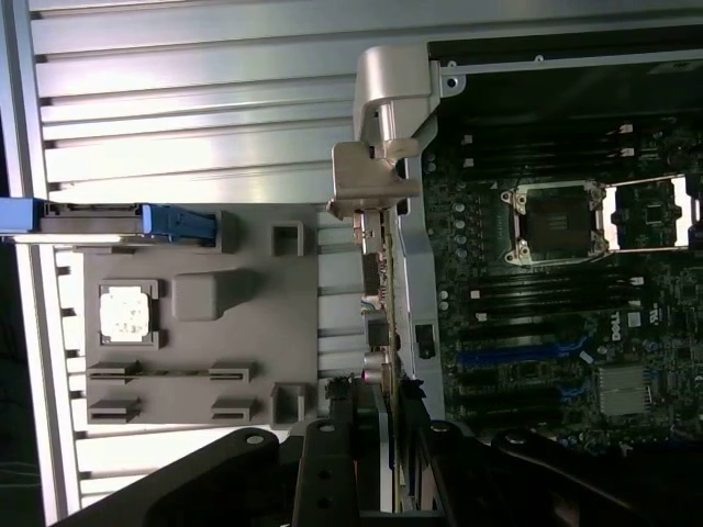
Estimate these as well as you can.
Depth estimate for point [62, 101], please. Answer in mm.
Approximately 407 mm.

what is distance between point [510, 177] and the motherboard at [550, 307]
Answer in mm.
Around 125 mm, point to point.

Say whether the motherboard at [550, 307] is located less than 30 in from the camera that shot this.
Yes

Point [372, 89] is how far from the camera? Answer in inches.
I'd estimate 9.6 in.

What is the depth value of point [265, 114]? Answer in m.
The camera is 0.406 m from point [265, 114].

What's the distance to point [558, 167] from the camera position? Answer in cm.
Depth: 39.0 cm.

